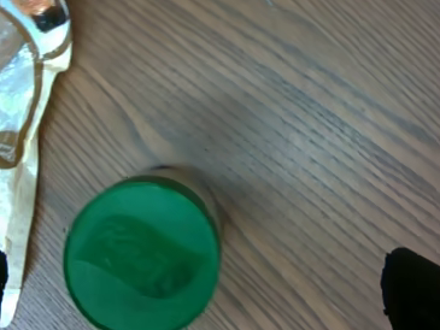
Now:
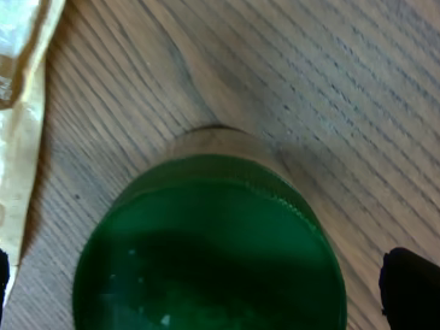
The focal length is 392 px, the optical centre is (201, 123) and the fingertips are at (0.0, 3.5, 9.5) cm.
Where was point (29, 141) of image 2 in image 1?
[28, 190]
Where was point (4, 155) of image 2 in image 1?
[11, 201]
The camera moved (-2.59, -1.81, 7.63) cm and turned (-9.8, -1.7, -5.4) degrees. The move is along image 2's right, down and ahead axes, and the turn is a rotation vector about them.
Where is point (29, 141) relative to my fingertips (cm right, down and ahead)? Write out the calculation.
Match in image 1: (28, 190)
Lens distortion: small
With the camera's turn undone = (28, 190) rotated by (9.8, 1.7, 5.4) degrees = (41, 106)
Shift in y = 106 − 141 = -35 px
Pixels from centre = 106 − 123 = -17 px
Depth = (focal length × move down − pixels from centre × move ahead) / shift = (392 × (-1.81) − (-17) × 7.63) / (-35) = (-709.52 − (-129.71)) / (-35) = -579.81 / (-35) = 16.6 cm
Right of the camera = (x − centre x) × depth / focal length = (29 − 201) × 16.6 / 392 = -7.3 cm
Down from the camera = (y − centre y) × depth / focal length = (141 − 123) × 16.6 / 392 = 0.8 cm
From the fingertips = (right, down, depth) − fingertips = (-7.3, 0.8, 16.6) − (0.0, 3.5, 9.5) = (-7.3, -2.7, 7.1) cm
Is that point where the fingertips would close? no
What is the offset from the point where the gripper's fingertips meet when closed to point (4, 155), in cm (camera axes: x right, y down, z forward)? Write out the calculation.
Match in image 1: (11, 201)
Lens distortion: small
With the camera's turn undone = (11, 201) rotated by (9.8, 1.7, 5.4) degrees = (25, 115)
Shift in y = 115 − 155 = -40 px
Pixels from centre = 115 − 123 = -8 px
Depth = (focal length × move down − pixels from centre × move ahead) / shift = (392 × (-1.81) − (-8) × 7.63) / (-40) = (-709.52 − (-61.04)) / (-40) = -648.48 / (-40) = 16.2 cm
Right of the camera = (x − centre x) × depth / focal length = (4 − 201) × 16.2 / 392 = -8.1 cm
Down from the camera = (y − centre y) × depth / focal length = (155 − 123) × 16.2 / 392 = 1.3 cm
From the fingertips = (right, down, depth) − fingertips = (-8.1, 1.3, 16.2) − (0.0, 3.5, 9.5) = (-8.1, -2.2, 6.7) cm
Is that point where the fingertips would close? no
